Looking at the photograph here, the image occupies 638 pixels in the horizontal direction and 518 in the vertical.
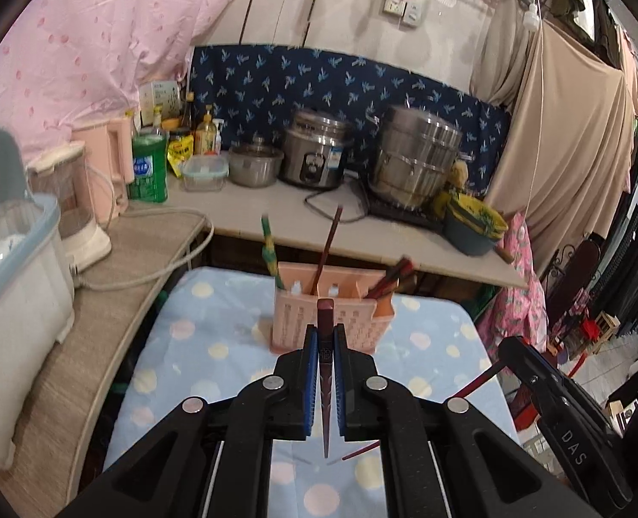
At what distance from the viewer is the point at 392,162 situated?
0.757 m

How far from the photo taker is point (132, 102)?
2.020 ft

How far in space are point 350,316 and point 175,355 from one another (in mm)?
288

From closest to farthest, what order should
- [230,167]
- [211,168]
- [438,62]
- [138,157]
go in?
[138,157], [211,168], [230,167], [438,62]

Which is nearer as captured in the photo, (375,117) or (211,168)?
(211,168)

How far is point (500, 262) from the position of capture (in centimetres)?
82.9

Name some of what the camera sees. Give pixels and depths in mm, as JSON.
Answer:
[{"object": "green chopstick", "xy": [268, 253], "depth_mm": 292}, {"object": "pink slotted holder", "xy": [293, 321], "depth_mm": 367}, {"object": "single dark red chopstick", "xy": [326, 250], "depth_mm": 380}]

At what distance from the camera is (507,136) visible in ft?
2.845

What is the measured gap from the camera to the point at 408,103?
0.918m

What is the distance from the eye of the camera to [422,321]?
1.767 ft

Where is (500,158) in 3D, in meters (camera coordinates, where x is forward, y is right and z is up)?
(0.918, 0.814, 0.457)

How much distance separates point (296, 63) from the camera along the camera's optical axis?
83.9 cm

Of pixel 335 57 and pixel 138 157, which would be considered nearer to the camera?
pixel 138 157

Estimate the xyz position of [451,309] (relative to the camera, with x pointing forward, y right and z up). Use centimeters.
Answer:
(59.4, 33.2, -12.6)

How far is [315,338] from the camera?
0.110 m

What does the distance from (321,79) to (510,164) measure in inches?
35.42

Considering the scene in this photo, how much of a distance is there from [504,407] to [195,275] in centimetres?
70.9
